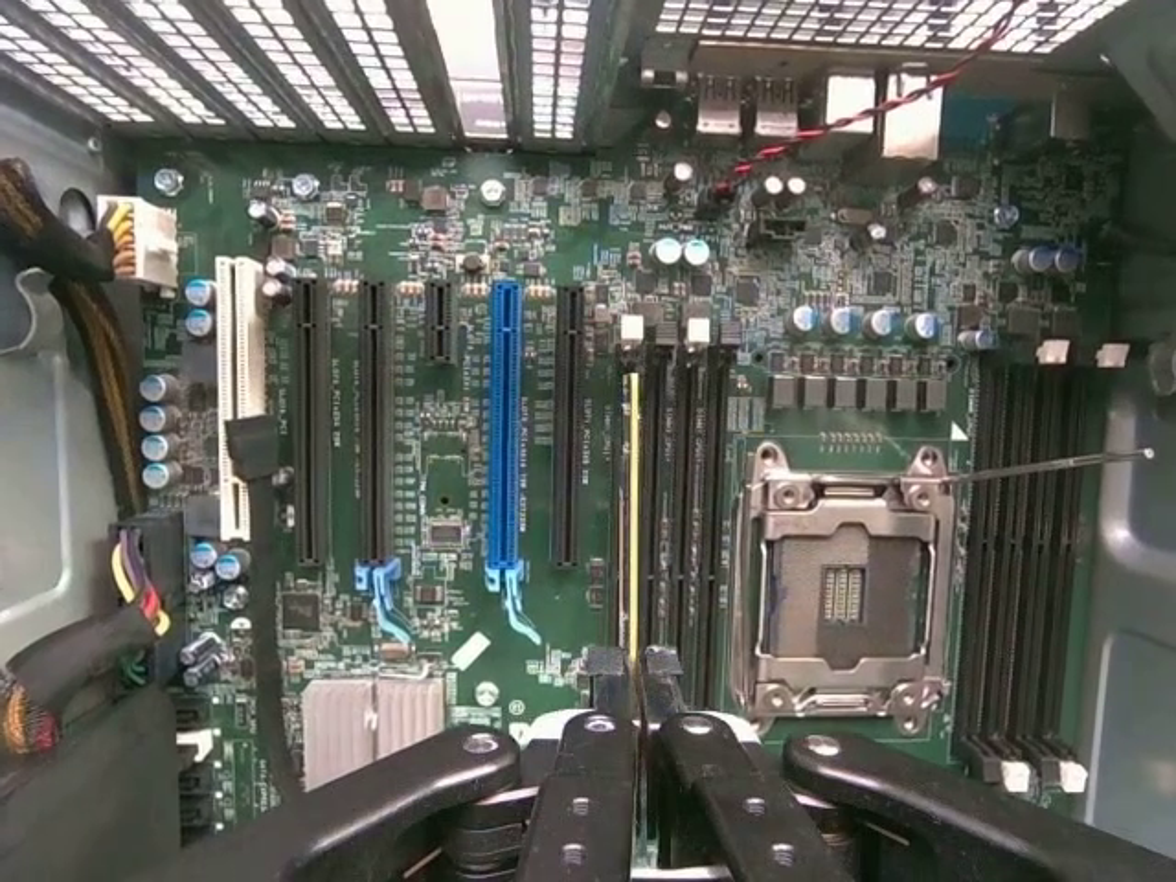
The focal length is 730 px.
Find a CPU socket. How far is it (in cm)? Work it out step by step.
Position in the image: (842, 588)
Opposite edges: (834, 715), (847, 473)
Size in pixels = sqrt((847 - 834)^2 + (715 - 473)^2) = 242 px
Actual size ≈ 8.4 cm
Depth = focal length * actual size / size in pixels = 730 * 8.4 / 242 = 25.3 cm
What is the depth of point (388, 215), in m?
0.229
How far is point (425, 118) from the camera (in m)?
0.204
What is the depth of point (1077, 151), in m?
0.241
